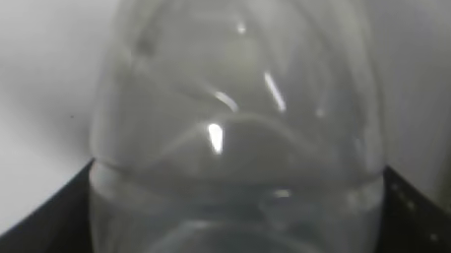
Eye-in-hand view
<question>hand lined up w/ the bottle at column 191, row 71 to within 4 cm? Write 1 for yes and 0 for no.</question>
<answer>1</answer>
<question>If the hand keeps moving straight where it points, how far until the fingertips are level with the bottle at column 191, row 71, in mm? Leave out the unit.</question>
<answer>19</answer>
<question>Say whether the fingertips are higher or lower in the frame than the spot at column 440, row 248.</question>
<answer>higher</answer>
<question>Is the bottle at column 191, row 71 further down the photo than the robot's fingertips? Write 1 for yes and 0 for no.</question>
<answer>0</answer>
